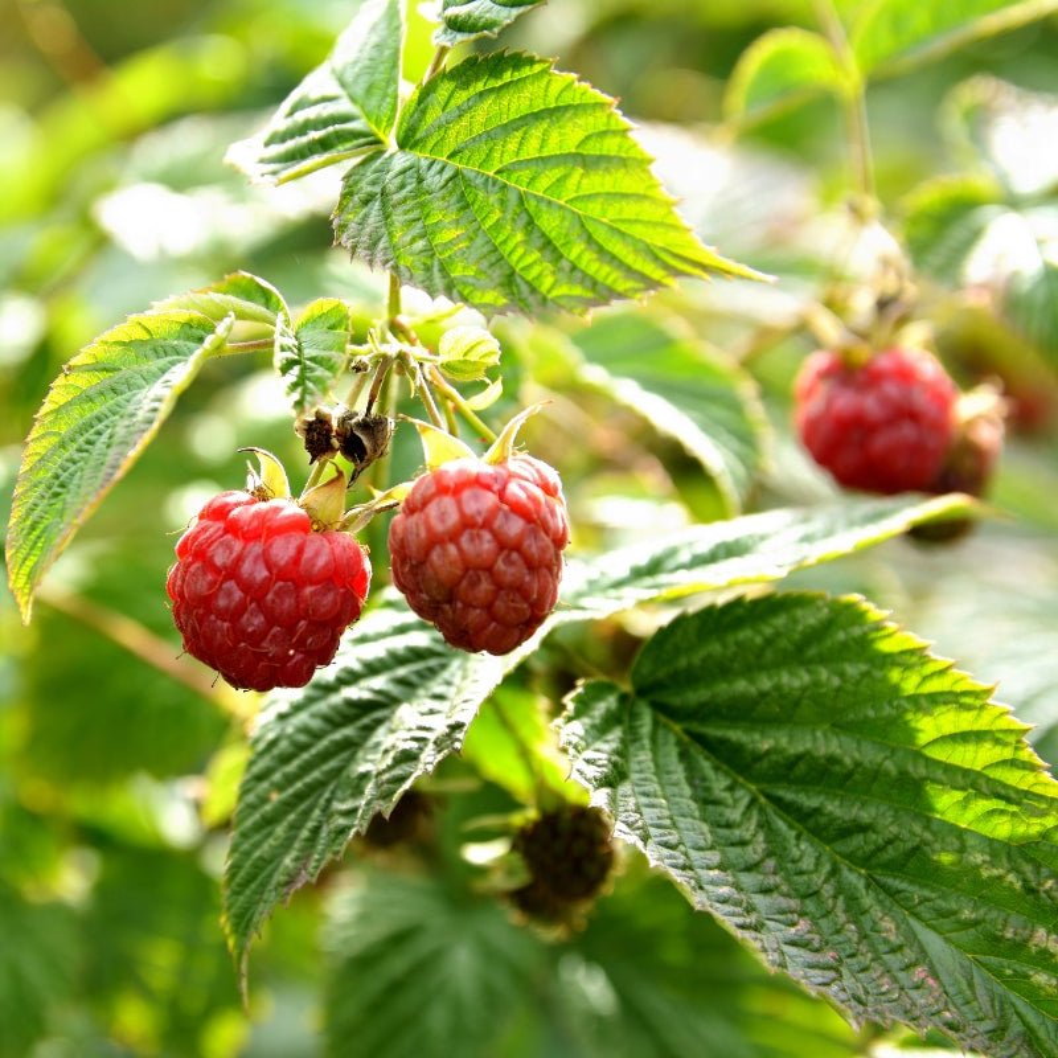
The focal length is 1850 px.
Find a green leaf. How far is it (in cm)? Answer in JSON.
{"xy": [516, 196], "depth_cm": 18.3}
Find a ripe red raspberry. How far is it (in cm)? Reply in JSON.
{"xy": [263, 590], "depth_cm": 17.5}
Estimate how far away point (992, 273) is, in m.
0.254
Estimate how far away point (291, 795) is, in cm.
19.1
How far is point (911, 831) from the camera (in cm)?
18.5
